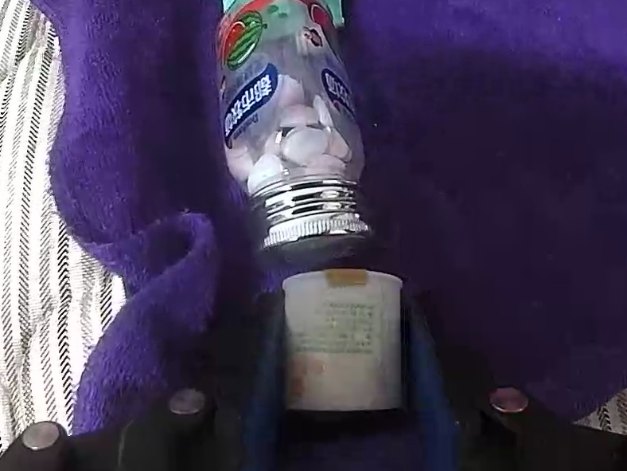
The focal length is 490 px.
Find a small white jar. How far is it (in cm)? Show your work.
Position in the image: (344, 341)
Edges: (344, 268), (344, 413)
Size in pixels = 413 - 268 = 145 px
Real size ≈ 3.1 cm
Depth = focal length * real size / size in pixels = 490 * 3.1 / 145 = 10.5 cm
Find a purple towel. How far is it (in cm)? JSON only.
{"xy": [513, 126], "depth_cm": 15.8}
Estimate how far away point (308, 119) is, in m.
0.12
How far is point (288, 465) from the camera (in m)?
0.09
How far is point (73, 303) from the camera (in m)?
0.13
